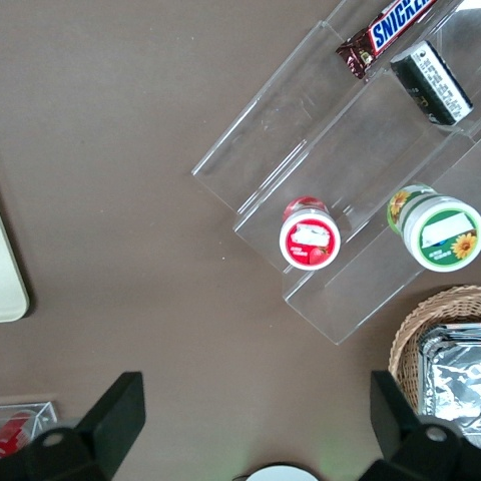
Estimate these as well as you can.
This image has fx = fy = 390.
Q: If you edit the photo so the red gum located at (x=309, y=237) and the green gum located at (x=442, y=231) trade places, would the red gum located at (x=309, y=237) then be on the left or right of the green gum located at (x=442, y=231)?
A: Right
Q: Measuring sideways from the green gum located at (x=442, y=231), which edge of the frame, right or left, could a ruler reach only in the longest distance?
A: Left
